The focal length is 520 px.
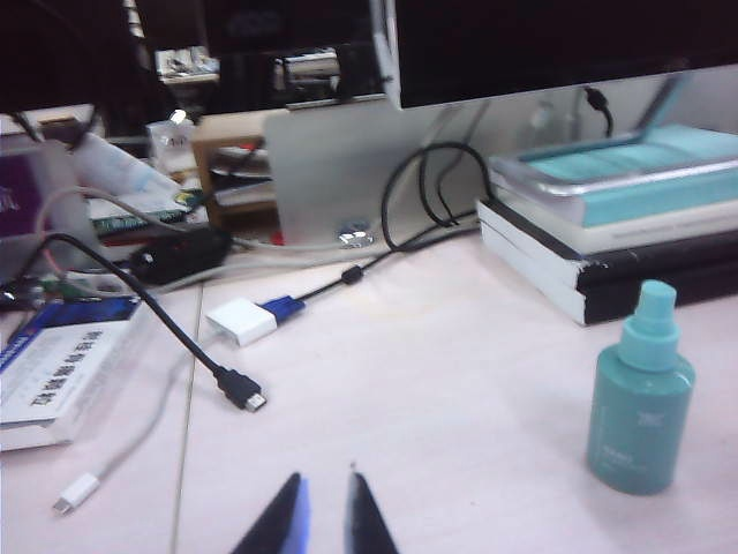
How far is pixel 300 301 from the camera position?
1.652ft

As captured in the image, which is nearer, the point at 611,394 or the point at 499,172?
the point at 611,394

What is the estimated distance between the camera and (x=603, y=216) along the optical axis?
0.45 meters

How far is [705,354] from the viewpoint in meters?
0.40

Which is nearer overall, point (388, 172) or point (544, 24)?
point (544, 24)

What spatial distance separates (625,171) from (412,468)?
34.1 cm

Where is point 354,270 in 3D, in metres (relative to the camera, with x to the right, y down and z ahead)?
(-0.026, -0.008, 0.555)

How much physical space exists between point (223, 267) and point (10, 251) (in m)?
0.21

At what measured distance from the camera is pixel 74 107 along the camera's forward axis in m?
0.59

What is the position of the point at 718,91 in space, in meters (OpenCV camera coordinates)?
(0.444, -0.244, 0.685)

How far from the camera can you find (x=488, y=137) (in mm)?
602

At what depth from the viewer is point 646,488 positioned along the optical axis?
0.939ft

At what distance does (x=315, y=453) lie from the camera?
338mm

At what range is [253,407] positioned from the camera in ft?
1.24

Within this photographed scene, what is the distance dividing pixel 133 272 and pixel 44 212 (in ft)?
0.33

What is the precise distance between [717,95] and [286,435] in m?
0.70

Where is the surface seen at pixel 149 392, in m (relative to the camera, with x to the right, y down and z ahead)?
(-0.179, 0.089, 0.409)

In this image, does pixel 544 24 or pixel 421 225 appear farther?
pixel 421 225

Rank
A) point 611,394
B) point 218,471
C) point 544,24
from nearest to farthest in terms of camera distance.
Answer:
point 611,394 < point 218,471 < point 544,24

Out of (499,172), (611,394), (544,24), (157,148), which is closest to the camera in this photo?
(611,394)

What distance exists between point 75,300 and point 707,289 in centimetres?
58.7

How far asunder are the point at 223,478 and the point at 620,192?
1.256 ft

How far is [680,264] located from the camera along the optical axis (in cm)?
45.5
